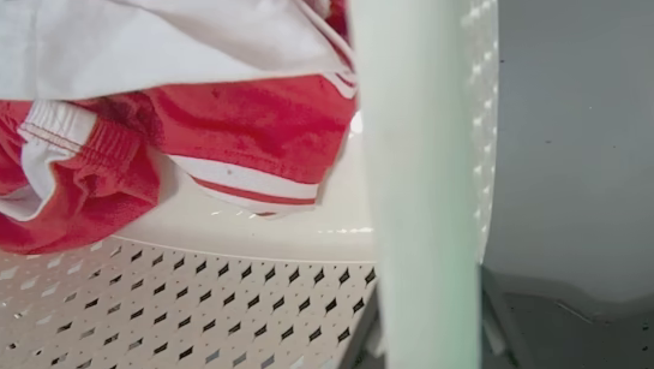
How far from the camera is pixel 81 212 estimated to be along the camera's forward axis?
260 millimetres

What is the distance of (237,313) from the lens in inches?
9.32

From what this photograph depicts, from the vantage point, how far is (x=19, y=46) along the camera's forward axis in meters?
0.213

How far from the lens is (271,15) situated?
0.674 feet

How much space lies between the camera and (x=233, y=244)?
0.856 feet

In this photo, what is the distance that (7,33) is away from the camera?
212mm

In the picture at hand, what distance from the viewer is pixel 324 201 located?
0.247m
